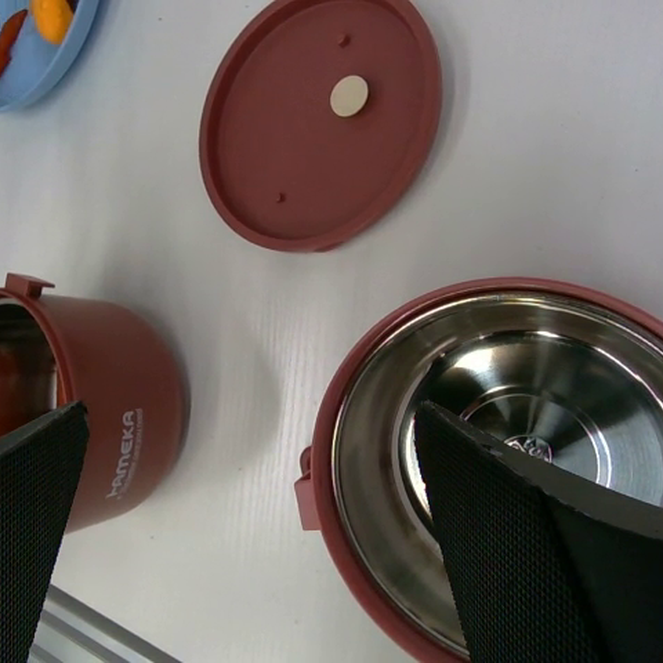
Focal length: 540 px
**Question:** Lateral offset direction of the blue plate @ (42,62) relative to the TCP: left or right?
**Answer:** left

**Question:** Would the gripper still be short of the blue plate @ (42,62) after advancing 100 millimetres in the direction it points?
**Answer:** yes

**Question:** What distance is the food @ (50,31) from the robot's fingertips? Roughly is fine. Don't use digits.
**Answer:** three hundred eighty-five millimetres

